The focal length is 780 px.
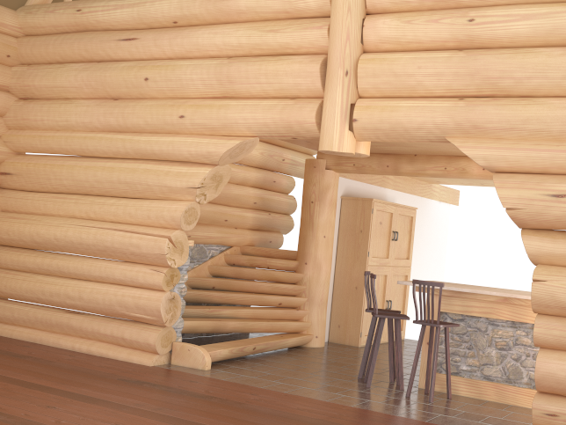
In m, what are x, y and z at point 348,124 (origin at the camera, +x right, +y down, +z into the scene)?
(0.69, -0.92, 8.13)

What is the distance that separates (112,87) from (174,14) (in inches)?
49.1

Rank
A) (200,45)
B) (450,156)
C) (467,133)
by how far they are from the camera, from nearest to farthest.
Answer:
(467,133), (200,45), (450,156)

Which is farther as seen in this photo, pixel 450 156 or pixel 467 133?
pixel 450 156

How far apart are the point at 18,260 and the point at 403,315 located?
517 cm

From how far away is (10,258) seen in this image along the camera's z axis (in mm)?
10742

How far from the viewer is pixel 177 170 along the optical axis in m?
9.46

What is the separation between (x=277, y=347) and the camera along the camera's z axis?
1102 centimetres

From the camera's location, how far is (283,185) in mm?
13547

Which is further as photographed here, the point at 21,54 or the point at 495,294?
the point at 21,54

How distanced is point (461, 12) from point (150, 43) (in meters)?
3.99

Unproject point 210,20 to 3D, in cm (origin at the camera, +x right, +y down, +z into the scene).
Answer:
(-85, -226, 940)

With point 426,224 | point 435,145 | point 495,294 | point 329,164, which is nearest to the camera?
point 495,294

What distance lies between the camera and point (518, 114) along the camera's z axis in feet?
23.4

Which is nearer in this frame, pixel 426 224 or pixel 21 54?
pixel 21 54

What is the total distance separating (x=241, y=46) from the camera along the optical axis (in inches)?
357

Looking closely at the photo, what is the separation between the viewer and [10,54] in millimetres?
10990

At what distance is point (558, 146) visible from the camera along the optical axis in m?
6.96

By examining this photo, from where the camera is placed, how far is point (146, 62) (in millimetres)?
9799

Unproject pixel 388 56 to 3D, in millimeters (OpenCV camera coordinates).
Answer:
(1085, -1591, 7958)

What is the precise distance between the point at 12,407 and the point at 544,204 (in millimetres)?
4969

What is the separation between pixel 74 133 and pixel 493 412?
20.6ft

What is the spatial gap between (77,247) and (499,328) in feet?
17.4
